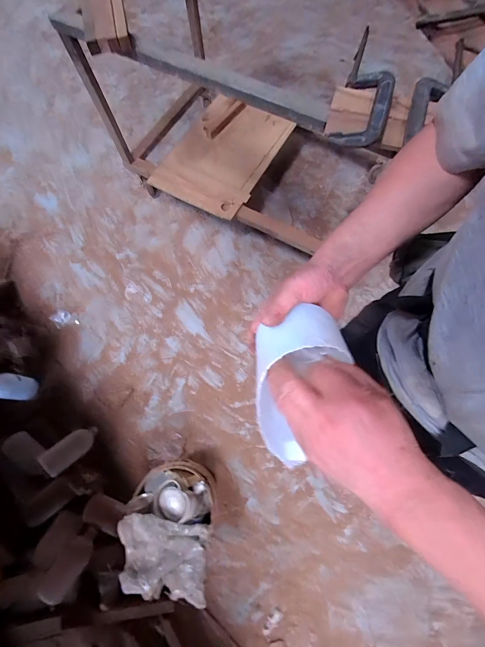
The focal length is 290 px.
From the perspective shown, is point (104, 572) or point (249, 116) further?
point (249, 116)

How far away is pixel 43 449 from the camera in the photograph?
1124 mm

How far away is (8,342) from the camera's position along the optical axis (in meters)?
1.202

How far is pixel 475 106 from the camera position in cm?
26.7

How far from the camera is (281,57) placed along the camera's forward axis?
184.8 cm

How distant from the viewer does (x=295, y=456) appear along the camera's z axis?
0.280m

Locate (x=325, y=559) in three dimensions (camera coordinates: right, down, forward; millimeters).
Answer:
(290, 832, 1023)

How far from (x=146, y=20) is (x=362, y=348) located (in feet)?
8.163

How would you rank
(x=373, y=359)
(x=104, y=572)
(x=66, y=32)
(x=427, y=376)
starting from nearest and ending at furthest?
(x=427, y=376), (x=373, y=359), (x=66, y=32), (x=104, y=572)

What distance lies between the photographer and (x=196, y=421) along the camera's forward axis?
1.191 meters

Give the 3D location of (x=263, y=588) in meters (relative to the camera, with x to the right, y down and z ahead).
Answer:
(0.072, 0.914, 1.003)

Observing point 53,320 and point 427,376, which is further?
point 53,320

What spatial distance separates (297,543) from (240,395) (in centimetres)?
56.1

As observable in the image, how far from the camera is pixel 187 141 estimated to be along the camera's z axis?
1.469 meters

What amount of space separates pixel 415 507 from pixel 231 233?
1.385 meters

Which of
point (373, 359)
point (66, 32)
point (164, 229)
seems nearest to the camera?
point (373, 359)

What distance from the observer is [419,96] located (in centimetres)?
69.3

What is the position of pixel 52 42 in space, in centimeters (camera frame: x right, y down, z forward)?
(-103.7, -153.2, 158.4)

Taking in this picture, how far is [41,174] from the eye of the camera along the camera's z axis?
5.005 ft

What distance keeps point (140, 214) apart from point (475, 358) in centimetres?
155.3

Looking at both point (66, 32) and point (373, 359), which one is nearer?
point (373, 359)

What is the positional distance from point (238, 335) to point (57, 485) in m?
0.882

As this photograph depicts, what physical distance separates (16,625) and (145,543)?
716mm
